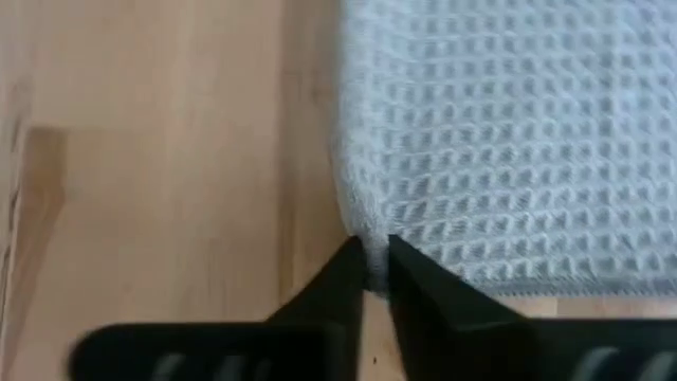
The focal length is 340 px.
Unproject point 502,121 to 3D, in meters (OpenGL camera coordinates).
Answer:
(0.053, 0.024, -0.114)

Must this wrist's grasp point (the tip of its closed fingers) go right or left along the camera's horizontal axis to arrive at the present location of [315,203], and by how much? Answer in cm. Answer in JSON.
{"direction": "left", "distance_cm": 2.0}

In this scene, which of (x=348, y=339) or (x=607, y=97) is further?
(x=607, y=97)

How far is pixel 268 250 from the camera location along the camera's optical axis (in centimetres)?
11.0

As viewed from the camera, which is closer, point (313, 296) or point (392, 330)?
point (313, 296)

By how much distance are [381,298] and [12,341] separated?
116 millimetres

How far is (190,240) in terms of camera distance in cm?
10.9

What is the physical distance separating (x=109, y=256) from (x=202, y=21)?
0.268 feet

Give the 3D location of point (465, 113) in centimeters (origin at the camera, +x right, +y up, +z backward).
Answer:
(4.0, 2.6, -11.4)

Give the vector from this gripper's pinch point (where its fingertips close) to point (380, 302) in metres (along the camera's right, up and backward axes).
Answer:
(0.001, -0.017, -0.002)

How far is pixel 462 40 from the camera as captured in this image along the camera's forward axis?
11.6 cm

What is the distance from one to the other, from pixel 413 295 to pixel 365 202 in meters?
0.039

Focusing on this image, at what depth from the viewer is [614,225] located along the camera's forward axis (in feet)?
0.364

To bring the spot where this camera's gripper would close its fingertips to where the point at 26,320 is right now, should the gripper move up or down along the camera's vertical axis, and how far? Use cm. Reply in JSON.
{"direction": "down", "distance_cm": 2.1}

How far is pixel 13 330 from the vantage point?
106 mm

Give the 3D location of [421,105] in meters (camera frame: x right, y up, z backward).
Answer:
(0.026, 0.029, -0.114)

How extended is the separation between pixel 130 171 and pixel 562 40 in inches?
5.91

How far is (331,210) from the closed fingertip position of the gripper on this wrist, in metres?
0.020

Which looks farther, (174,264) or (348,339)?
(174,264)

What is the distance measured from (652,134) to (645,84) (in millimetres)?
17

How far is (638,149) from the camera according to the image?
0.371ft

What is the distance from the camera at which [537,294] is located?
10.9cm

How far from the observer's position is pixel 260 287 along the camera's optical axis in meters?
0.109

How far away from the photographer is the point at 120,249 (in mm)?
108

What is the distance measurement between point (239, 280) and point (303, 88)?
66 mm
